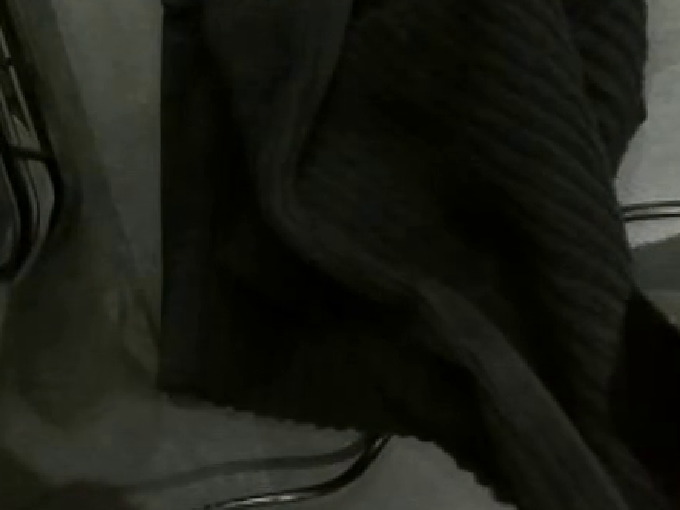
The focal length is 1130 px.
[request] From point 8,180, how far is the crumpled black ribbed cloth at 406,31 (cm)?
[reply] 13.9 cm.
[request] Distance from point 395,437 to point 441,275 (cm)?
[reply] 11.4 cm.
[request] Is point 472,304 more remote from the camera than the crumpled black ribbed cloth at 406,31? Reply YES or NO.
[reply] NO.
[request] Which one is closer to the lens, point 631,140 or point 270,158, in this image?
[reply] Point 270,158.
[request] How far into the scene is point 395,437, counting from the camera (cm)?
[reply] 43.5 cm.
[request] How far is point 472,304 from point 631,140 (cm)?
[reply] 13.7 cm.
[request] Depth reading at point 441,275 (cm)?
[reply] 33.9 cm.
